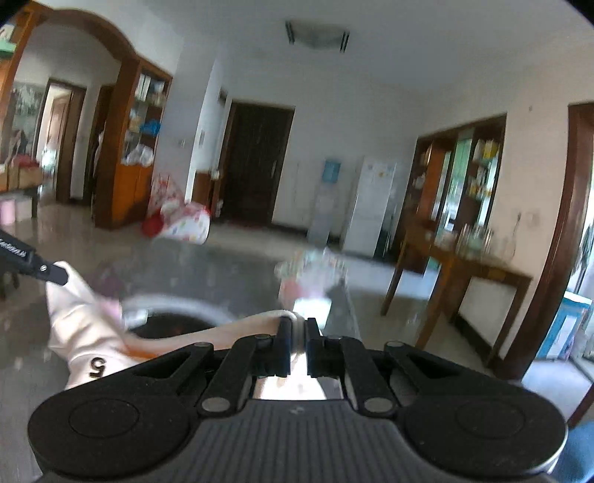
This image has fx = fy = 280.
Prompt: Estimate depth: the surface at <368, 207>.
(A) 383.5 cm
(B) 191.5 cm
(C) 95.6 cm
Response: (A) 383.5 cm

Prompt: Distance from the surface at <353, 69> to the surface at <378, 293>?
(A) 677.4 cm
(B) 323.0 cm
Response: (B) 323.0 cm

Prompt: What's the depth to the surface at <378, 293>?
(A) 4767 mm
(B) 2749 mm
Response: (B) 2749 mm

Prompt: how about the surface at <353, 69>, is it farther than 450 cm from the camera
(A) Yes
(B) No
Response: (B) No

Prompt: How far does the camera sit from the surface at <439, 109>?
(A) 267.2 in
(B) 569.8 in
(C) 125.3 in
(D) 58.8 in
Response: (C) 125.3 in

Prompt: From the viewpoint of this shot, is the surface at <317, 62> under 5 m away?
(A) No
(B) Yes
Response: (B) Yes

